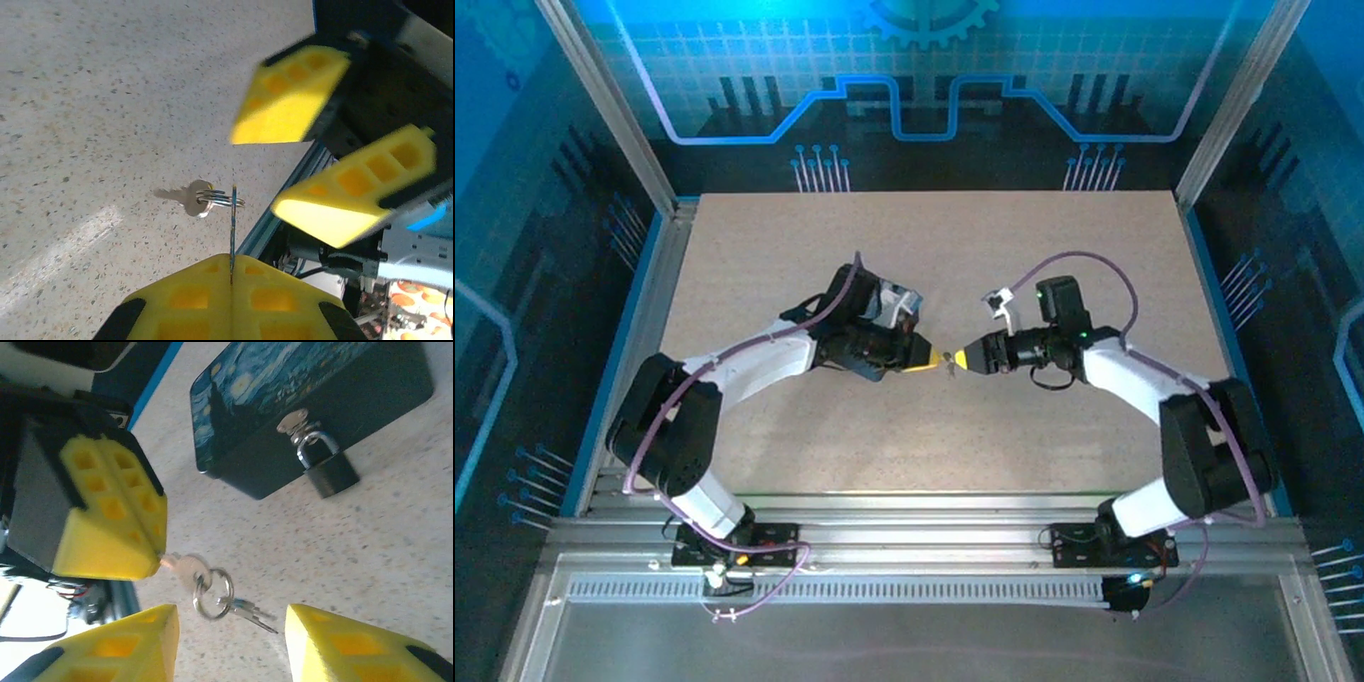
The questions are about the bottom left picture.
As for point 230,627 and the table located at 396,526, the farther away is point 230,627.
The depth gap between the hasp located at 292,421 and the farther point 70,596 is 306 millimeters.
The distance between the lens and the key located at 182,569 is 110 millimeters.
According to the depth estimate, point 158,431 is 509 millimeters from the camera.
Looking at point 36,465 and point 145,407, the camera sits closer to point 36,465.
